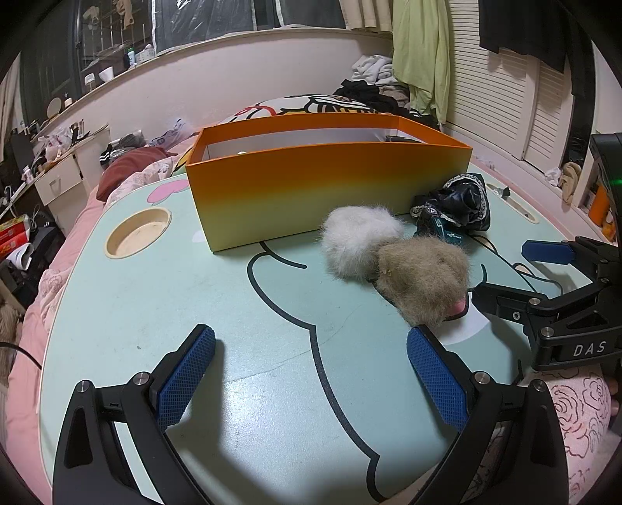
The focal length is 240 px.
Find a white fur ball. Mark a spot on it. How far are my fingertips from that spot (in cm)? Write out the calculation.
Where the fingertips would meet: at (307, 323), depth ≈ 13.1 cm
White fur ball: at (358, 241), depth ≈ 13.0 cm
Forward = object depth - fingertip depth = 13.0 - 13.1 = -0.1 cm
Right of the fingertips ≈ 2.8 cm
Down from the fingertips ≈ -4.6 cm
Total distance = √(forward² + right² + down²) = √((-0.1)² + 2.8² + (-4.6)²) = 5.4 cm
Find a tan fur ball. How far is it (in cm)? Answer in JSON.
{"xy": [424, 280], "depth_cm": 10.1}
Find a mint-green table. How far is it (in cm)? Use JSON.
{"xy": [136, 295], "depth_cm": 13.6}
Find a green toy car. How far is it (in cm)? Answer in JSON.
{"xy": [437, 225], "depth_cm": 14.4}
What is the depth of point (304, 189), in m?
0.15
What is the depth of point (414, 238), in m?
0.12
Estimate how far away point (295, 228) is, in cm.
17.3
